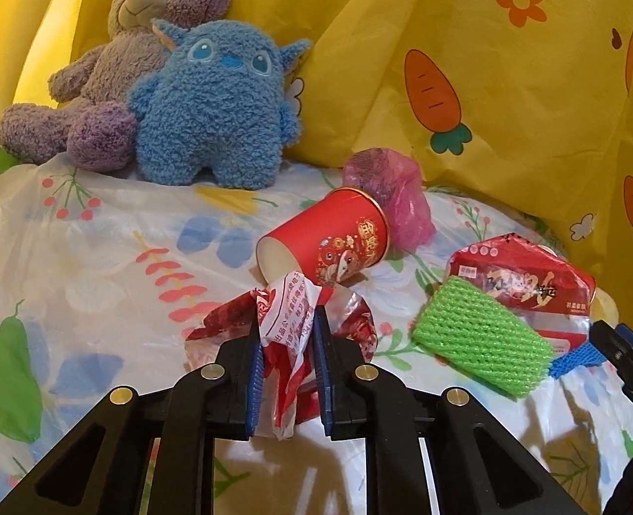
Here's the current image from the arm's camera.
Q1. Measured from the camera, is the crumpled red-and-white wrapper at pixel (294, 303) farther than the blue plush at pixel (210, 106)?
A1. Nope

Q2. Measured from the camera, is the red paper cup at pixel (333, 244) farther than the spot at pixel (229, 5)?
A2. Nope

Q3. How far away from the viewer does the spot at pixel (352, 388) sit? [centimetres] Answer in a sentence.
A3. The spot at pixel (352, 388) is at a depth of 7.7 centimetres.

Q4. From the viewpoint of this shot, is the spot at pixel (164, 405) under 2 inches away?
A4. Nope

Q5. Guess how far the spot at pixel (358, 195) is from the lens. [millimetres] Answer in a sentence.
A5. The depth of the spot at pixel (358, 195) is 229 millimetres.

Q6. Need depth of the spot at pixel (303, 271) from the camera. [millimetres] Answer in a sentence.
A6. From where the picture was taken, the spot at pixel (303, 271) is about 185 millimetres away.

